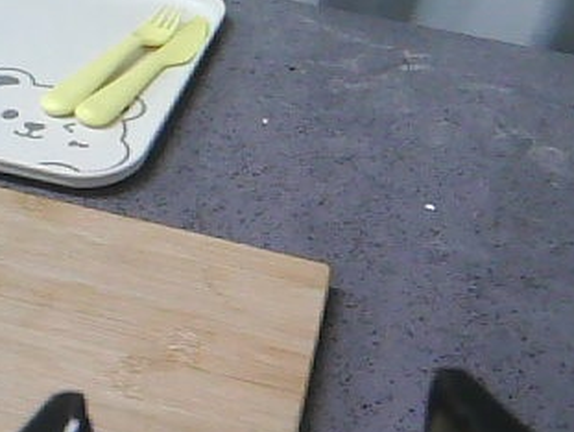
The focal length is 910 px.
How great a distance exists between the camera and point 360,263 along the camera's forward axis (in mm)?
456

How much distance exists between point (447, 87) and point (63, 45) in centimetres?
26.0

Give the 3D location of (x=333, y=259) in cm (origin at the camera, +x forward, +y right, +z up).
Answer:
(45.5, 2.3, -2.2)

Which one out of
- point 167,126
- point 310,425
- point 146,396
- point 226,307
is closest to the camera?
point 146,396

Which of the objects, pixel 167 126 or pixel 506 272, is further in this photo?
pixel 167 126

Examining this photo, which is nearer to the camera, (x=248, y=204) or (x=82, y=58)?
(x=248, y=204)

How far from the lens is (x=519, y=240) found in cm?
49.3

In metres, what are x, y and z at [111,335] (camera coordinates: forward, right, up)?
(0.365, -0.071, -0.048)

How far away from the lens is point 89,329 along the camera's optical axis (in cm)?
36.5

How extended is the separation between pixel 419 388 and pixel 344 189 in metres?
0.149

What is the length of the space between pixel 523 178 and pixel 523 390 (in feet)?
0.587

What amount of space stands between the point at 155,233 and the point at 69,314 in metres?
0.066

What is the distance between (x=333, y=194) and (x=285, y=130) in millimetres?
69

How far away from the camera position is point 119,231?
41.8cm

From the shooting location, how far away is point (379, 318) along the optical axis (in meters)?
0.424

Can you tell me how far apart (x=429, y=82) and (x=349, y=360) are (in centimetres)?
29.1

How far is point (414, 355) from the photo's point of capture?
1.337 ft

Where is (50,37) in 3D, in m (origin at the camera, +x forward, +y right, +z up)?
(0.593, -0.156, 0.118)

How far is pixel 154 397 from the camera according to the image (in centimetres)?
34.2

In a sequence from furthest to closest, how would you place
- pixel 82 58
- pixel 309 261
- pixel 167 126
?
pixel 82 58 > pixel 167 126 > pixel 309 261

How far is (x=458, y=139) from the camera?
57.2cm

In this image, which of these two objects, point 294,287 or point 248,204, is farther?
point 248,204

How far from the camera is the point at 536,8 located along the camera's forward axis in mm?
715
